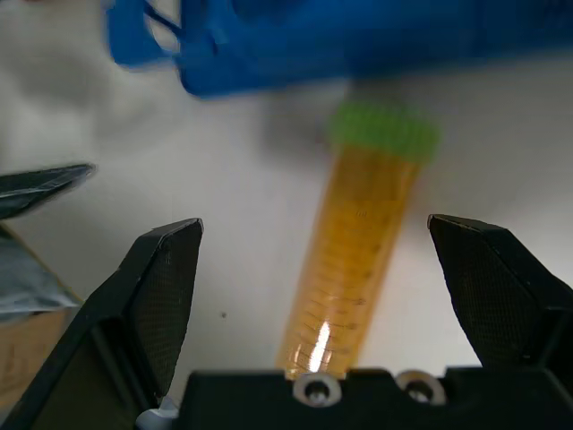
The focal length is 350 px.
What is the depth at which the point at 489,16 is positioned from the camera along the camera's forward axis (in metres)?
0.099

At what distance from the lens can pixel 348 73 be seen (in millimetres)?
126

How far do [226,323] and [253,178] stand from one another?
0.224ft

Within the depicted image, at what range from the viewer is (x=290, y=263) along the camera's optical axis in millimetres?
149

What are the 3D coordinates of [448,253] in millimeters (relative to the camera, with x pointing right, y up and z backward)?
(44, -10, -94)

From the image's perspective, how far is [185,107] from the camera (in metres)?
0.165

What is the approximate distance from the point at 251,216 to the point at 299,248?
26 millimetres

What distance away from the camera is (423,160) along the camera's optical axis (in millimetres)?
116

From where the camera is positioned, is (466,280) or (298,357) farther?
(298,357)

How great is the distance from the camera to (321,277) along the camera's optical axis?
0.123 meters

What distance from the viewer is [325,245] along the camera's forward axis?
12.3cm

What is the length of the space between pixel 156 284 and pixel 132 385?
1.9 centimetres

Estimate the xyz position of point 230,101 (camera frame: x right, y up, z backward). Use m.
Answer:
(-0.023, 0.049, -0.155)

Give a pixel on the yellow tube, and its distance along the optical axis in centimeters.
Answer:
(353, 260), 11.7 centimeters

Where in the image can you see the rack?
(359, 41)

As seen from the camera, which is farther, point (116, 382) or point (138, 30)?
point (138, 30)

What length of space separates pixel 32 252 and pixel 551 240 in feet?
0.900

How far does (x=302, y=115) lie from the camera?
0.140 metres

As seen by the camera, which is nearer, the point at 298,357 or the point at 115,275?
the point at 115,275
